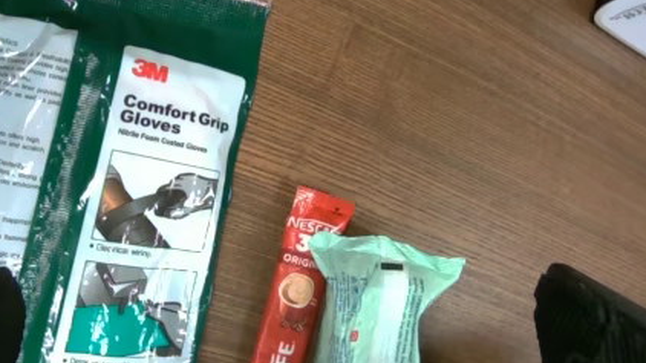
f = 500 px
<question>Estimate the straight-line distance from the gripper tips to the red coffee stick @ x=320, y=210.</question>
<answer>158 mm</answer>
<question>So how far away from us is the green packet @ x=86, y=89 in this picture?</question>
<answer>212 mm</answer>
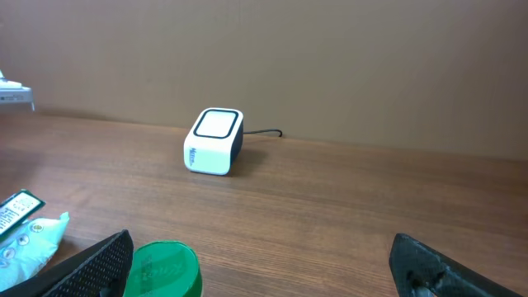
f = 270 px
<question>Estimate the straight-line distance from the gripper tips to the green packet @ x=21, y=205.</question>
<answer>350 mm</answer>
